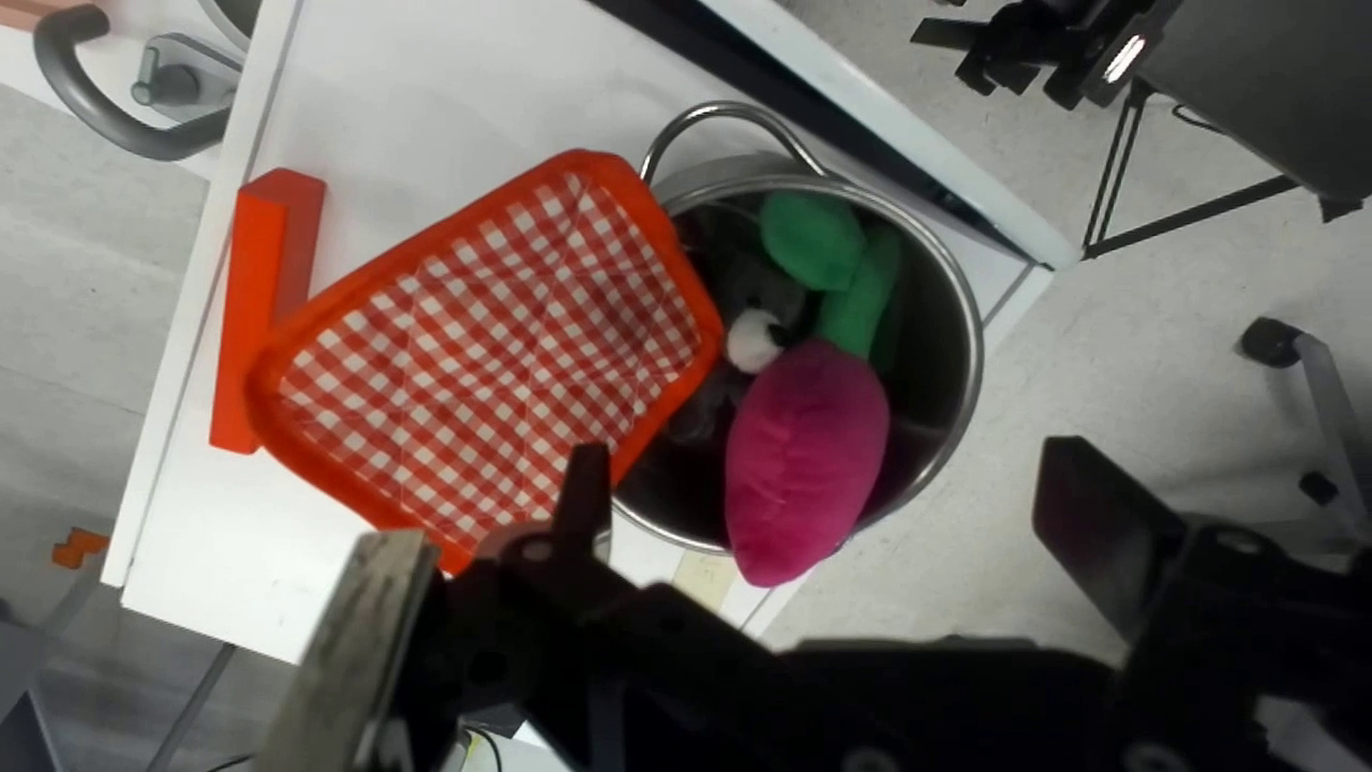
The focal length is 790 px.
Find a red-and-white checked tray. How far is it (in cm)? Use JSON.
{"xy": [505, 343], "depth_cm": 19.7}
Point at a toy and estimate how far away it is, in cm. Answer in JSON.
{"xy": [805, 461], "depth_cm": 21.5}
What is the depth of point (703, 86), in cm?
24.6
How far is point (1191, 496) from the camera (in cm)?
134.2
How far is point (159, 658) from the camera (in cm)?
154.3
